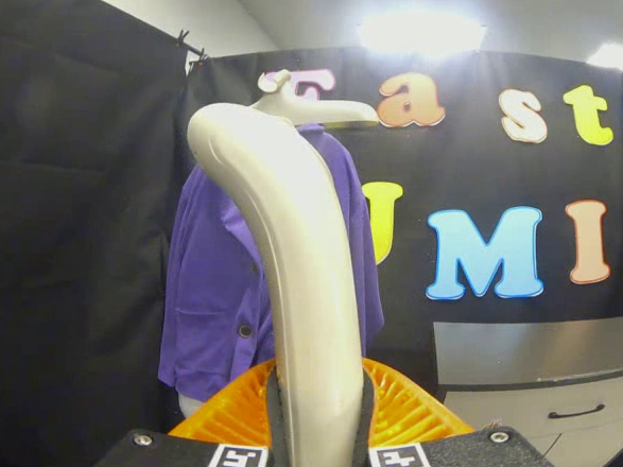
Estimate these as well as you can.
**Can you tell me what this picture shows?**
A gripper with orange fingers holds a long, pale, curved object in front of a purple garment on a hanger and a black backdrop with colorful letters.

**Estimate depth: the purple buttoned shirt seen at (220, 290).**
I'd say 57.8 cm.

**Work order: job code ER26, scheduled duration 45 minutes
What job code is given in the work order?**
The job code is ER26.

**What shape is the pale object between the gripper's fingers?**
It is long and rounded, with a bend near its top end.

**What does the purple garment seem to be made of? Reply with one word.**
Fabric

